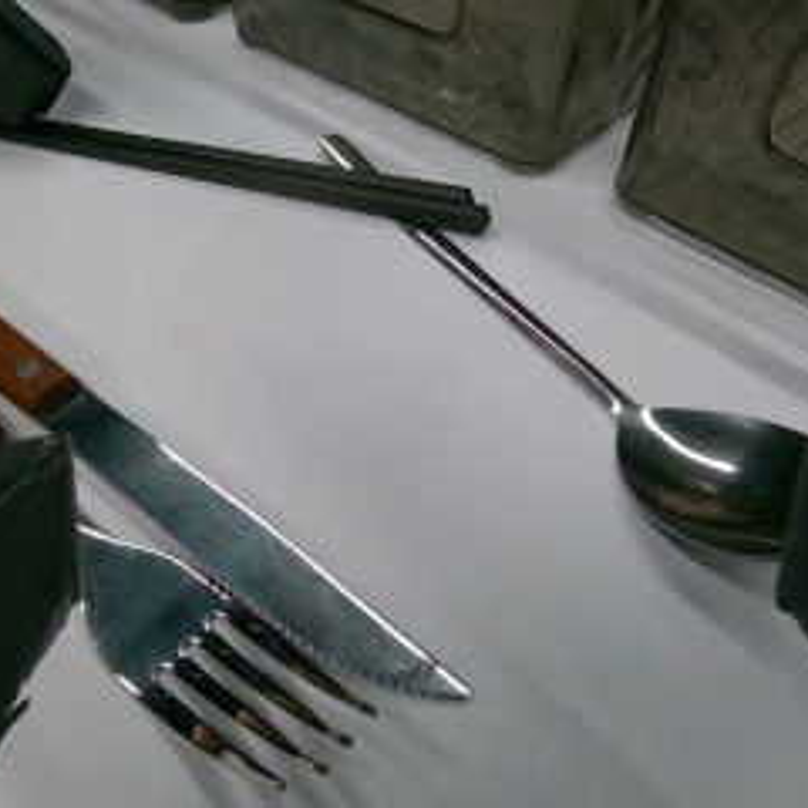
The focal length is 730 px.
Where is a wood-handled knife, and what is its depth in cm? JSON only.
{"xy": [247, 557], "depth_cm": 14.4}
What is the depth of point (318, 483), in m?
0.156
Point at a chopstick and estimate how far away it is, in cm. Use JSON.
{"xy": [415, 200], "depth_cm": 20.7}
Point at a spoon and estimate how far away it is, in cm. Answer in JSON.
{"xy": [708, 462], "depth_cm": 13.9}
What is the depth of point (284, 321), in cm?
18.8
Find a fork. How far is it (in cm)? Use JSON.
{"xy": [166, 621], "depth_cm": 13.5}
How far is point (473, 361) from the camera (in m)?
0.176
